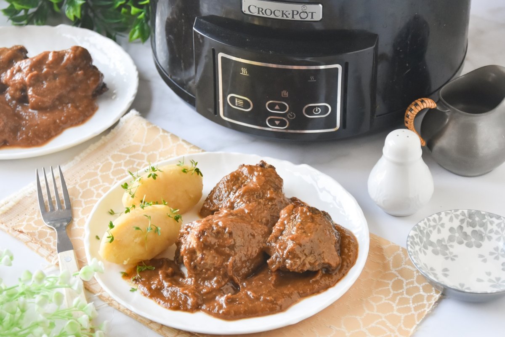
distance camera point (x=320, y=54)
87.0 centimetres.
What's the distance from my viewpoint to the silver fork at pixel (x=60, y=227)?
89.3 centimetres.
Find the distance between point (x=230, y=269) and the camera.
81.4 centimetres.
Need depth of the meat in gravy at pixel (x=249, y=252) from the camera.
82.5 centimetres.
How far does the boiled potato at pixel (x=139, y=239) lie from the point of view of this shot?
82.6 centimetres.
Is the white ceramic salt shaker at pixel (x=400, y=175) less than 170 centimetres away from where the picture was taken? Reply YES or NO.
YES.
